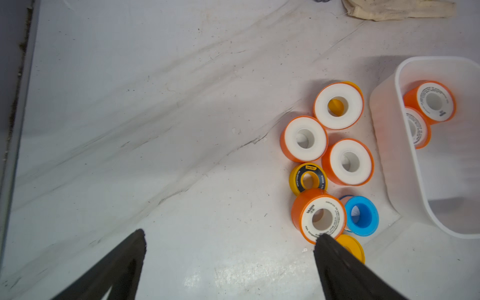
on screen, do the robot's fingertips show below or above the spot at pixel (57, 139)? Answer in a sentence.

In the picture, the robot's fingertips are below the spot at pixel (57, 139).

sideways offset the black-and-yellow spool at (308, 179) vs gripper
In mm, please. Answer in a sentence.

The left/right displacement of the black-and-yellow spool at (308, 179) relative to the tool tip is 117 mm right.

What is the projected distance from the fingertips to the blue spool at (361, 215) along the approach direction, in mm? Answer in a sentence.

The approach depth from the fingertips to the blue spool at (361, 215) is about 131 mm.

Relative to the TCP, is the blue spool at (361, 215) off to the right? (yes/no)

yes

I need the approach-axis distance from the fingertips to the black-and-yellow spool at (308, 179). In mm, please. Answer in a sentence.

Looking down the gripper's axis, the fingertips are behind the black-and-yellow spool at (308, 179) by 160 mm.

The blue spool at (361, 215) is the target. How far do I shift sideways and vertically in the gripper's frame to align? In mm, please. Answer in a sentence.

The in-plane displacement from the gripper axis to the blue spool at (361, 215) amounts to 200 mm right and 123 mm down.

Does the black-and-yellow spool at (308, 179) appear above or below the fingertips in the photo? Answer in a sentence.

The black-and-yellow spool at (308, 179) appears above the fingertips in the photo.

